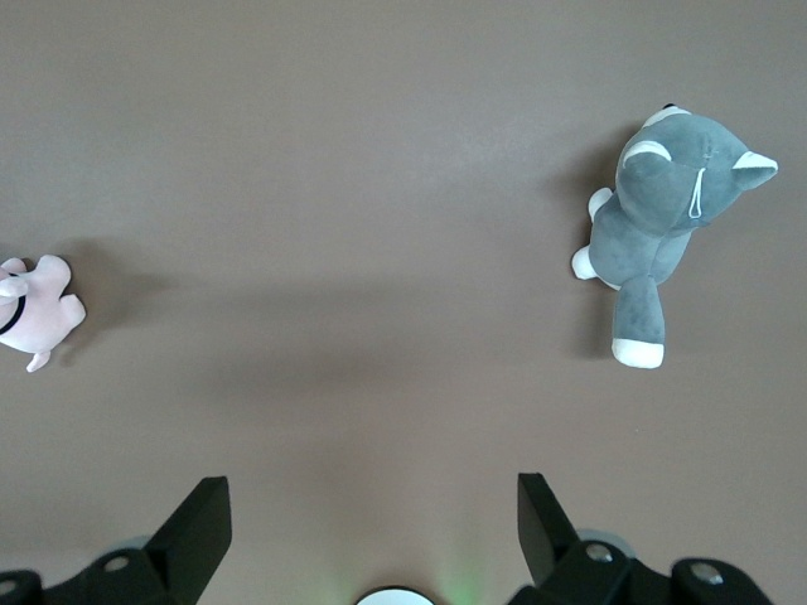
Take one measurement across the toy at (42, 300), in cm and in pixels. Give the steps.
Actual size ≈ 14.2 cm
Edge pixels: (42, 257), (42, 366)
Apparent size = 366 − 257 = 109 px
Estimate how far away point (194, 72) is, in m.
0.579
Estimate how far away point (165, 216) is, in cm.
61.4
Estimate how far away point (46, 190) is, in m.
0.611
